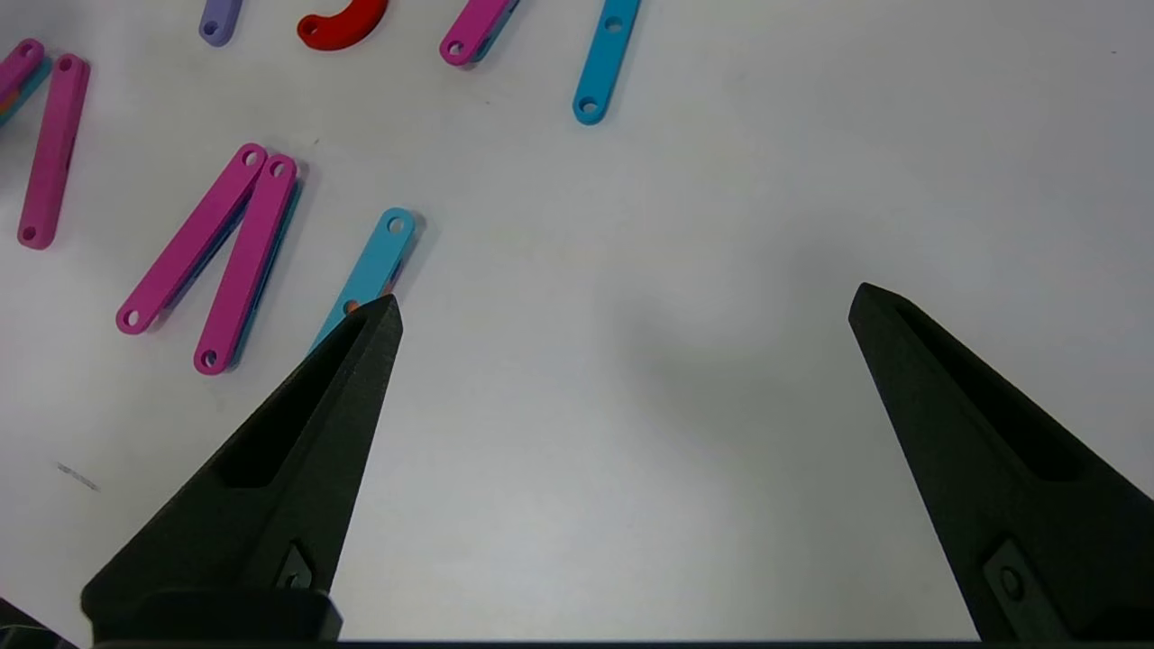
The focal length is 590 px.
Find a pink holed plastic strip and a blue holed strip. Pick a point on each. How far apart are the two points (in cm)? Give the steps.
Pink holed plastic strip: pixel (69, 70), depth ≈ 37.1 cm
Blue holed strip: pixel (590, 93), depth ≈ 31.6 cm
Gap across the image ≈ 33.3 cm
Depth gap = 37.1 - 31.6 = 5.5 cm
Distance = sqrt(gap across the image^2 + depth gap^2) = sqrt(33.3^2 + 5.5^2) = 33.8 cm
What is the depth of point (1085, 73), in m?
0.291
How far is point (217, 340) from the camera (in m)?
0.318
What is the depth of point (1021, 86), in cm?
29.5
